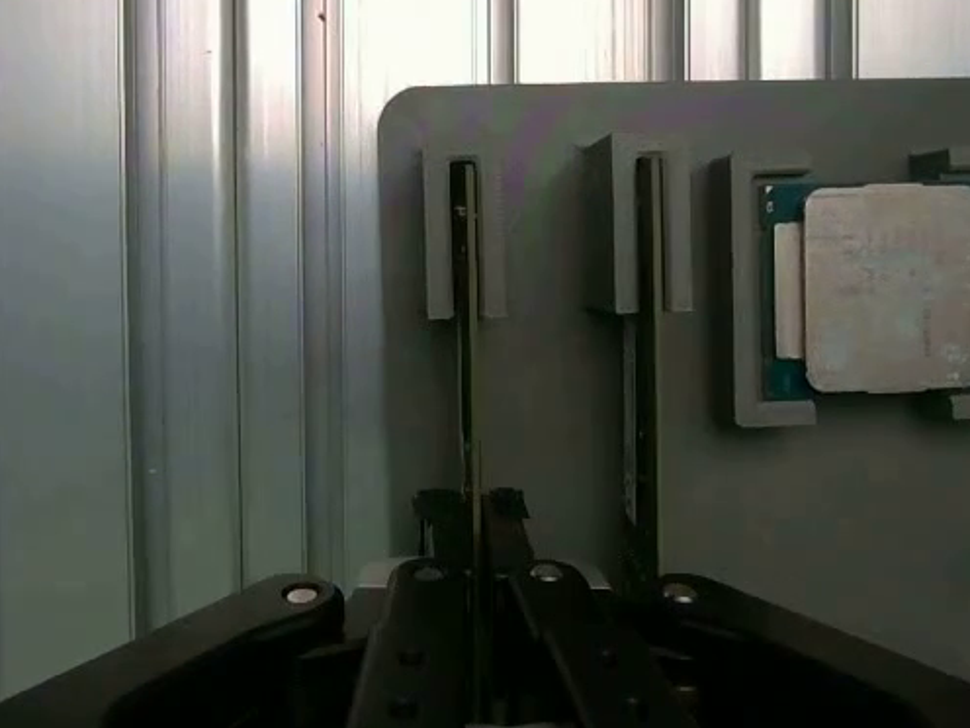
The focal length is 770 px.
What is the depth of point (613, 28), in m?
0.175
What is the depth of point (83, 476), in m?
0.172
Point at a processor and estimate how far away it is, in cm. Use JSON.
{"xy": [894, 288], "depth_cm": 15.5}
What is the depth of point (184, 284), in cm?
17.3
